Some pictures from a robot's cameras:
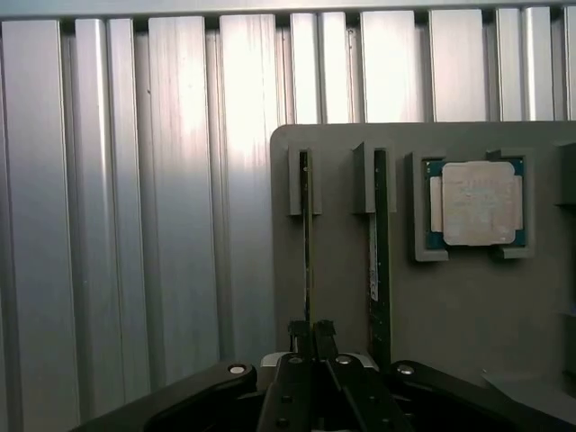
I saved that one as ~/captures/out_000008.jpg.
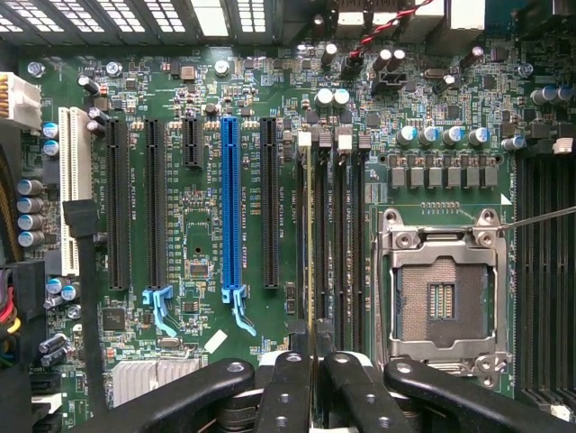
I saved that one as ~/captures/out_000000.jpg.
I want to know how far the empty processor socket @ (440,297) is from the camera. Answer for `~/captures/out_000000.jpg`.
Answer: 7.8 inches.
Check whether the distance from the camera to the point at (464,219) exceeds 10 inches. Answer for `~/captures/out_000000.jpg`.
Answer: No.
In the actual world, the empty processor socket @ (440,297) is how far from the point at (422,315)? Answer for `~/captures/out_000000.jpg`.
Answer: 0.6 inches.
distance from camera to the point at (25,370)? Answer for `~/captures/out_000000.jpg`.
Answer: 6.8 inches.
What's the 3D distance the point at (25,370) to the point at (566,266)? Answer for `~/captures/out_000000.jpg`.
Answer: 11.6 inches.
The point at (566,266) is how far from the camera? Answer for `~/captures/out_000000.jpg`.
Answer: 7.9 inches.
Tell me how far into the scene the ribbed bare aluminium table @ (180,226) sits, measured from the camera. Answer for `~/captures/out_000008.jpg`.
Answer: 7.8 inches.
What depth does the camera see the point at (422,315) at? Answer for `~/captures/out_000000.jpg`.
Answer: 7.8 inches.
